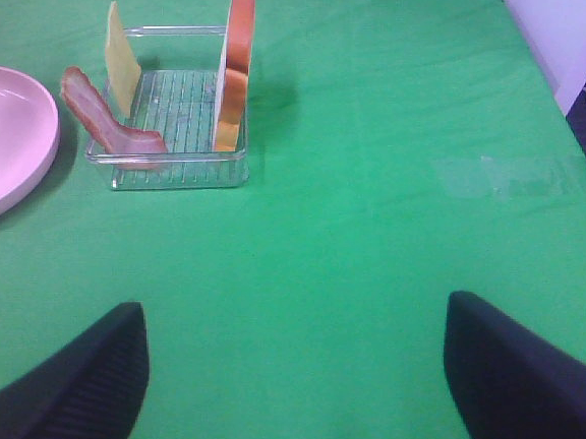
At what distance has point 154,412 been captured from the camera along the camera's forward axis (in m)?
0.342

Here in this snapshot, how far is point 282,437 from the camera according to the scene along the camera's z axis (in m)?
0.334

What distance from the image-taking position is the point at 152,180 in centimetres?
45.9

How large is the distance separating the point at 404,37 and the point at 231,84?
296mm

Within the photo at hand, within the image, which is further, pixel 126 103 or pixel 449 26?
pixel 449 26

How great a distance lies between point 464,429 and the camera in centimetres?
33.8

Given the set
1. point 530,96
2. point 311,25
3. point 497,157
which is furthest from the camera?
point 311,25

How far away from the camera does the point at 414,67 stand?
1.889 feet

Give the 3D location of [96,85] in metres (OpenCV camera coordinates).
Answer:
(-0.211, -0.144, 0.544)

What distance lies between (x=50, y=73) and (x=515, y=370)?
58.5cm

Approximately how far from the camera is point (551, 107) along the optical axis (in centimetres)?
53.9

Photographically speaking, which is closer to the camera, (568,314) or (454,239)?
(568,314)

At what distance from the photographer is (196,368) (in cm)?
36.0

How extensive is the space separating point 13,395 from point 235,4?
386mm

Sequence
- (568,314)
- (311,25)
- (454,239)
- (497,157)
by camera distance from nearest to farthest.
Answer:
(568,314), (454,239), (497,157), (311,25)

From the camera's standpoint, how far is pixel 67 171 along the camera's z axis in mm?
468

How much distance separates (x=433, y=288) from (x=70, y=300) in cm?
27.9

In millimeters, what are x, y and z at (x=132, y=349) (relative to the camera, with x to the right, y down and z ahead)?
(-34, 27, 108)

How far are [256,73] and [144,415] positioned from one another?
371mm

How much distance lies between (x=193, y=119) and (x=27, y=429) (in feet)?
1.541

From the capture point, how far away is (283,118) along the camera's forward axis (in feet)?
1.707

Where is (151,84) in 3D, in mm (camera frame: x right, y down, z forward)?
(-154, -146, 548)

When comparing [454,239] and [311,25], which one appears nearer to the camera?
[454,239]
